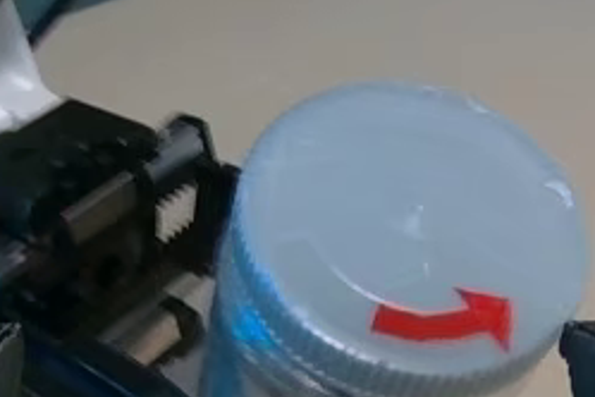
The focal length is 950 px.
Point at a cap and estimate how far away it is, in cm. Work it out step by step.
Location: (412, 252)
Edge pixels: (237, 187), (577, 300)
Span in pixels = √((577 − 237)² + (300 − 187)²) = 358 px
Physical span ≈ 5.5 cm
Distance from the camera = focal length × physical span ÷ span in pixels = 950 × 5.5 ÷ 358 = 14.6 cm
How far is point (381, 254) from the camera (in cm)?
14.6
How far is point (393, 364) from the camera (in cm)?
13.7
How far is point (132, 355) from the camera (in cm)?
22.7
